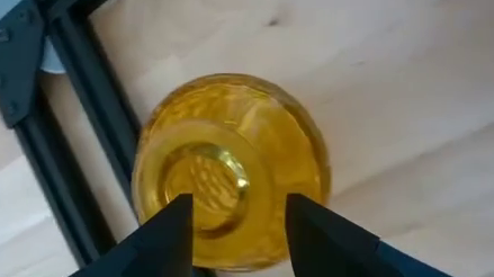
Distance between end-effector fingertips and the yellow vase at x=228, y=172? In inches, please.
around 0.4in
